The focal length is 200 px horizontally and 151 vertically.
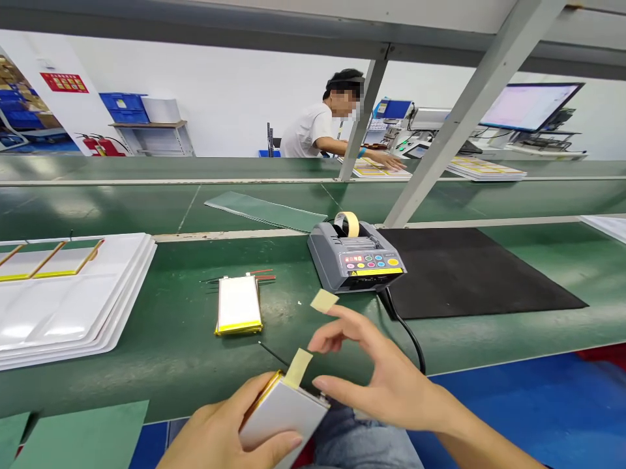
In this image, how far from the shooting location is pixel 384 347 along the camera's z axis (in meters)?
0.187

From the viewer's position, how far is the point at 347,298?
402mm

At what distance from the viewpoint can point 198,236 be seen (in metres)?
0.519

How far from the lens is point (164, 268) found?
42.3cm

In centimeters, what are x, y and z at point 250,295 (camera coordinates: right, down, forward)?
(-10.9, 14.0, 34.5)

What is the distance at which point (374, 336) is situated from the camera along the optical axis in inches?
7.55

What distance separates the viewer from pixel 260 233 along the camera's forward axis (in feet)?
1.850

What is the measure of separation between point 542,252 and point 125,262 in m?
1.154

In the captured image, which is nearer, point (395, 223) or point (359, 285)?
point (359, 285)

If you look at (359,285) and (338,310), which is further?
(359,285)

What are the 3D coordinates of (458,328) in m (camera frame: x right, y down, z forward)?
(0.266, 0.230, 0.412)

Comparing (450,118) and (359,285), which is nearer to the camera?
(359,285)

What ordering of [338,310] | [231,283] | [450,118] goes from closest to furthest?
[338,310], [231,283], [450,118]

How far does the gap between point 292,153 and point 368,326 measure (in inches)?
58.81

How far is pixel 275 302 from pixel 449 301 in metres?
0.346

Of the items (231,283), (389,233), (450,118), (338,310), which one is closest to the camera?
(338,310)

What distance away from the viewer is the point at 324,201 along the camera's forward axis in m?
1.149

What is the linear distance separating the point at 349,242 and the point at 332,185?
0.690 m

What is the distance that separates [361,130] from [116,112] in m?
3.150

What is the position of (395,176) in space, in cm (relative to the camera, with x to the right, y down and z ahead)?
(41.3, -38.8, 108.8)

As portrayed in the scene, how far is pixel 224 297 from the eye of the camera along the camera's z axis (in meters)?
0.330

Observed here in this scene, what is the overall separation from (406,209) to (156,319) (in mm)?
657

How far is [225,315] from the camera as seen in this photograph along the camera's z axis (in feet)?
1.003
